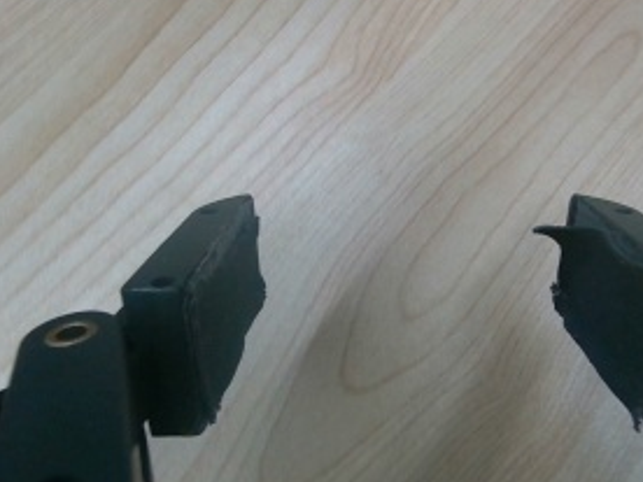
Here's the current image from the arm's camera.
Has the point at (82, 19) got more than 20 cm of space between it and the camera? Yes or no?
no

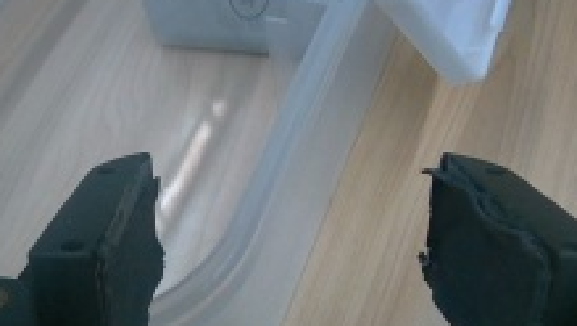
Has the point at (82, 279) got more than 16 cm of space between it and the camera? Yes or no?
no

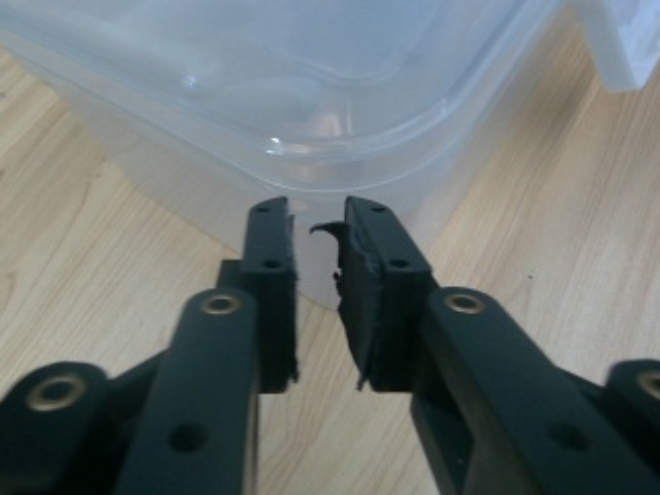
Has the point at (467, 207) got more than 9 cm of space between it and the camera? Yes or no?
yes

